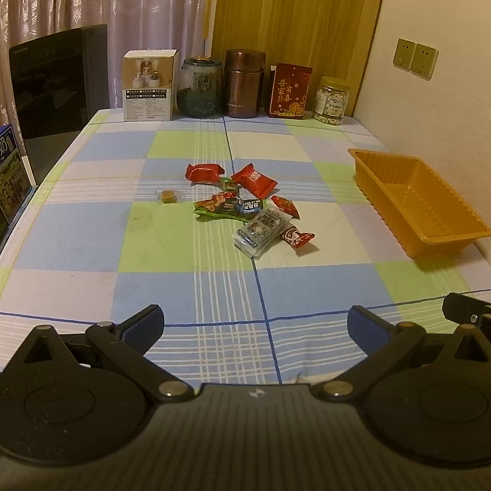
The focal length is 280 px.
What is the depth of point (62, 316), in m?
0.260
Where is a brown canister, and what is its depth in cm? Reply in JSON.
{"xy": [245, 65], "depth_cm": 64.4}
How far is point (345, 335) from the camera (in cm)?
29.8
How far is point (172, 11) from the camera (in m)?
1.089
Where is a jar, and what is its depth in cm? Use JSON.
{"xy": [334, 91], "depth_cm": 72.8}
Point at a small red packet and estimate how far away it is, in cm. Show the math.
Location: (260, 184)
Opposite edges: (240, 170), (270, 192)
Size in the image = √((270 - 240)² + (192 - 170)²) = 37 px
Actual size ≈ 6.4 cm
Distance from the camera = focal length × actual size / size in the image = 280 × 6.4 / 37 = 48.4 cm
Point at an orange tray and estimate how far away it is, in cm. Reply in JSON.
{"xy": [422, 210], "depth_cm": 51.4}
